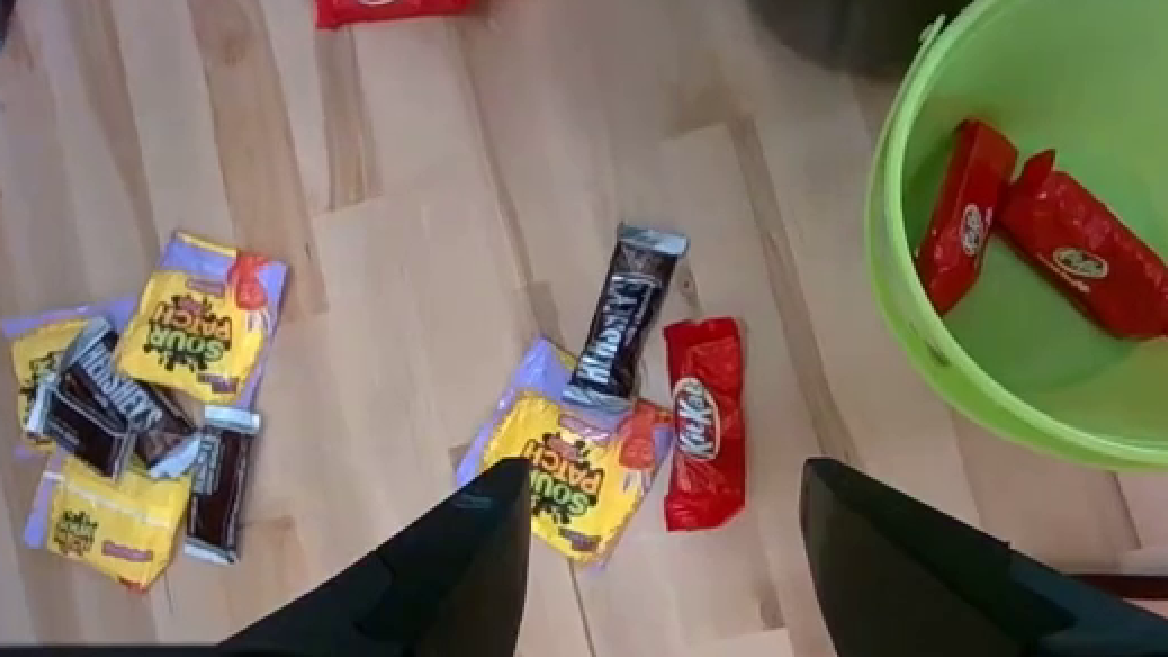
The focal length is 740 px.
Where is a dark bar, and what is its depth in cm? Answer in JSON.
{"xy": [631, 311], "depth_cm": 32.1}
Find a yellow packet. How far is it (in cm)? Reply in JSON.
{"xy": [570, 489], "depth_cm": 32.6}
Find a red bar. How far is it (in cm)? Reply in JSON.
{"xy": [703, 426], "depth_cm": 30.8}
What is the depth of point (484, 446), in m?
0.34
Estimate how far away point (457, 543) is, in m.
0.08
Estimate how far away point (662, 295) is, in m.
0.33
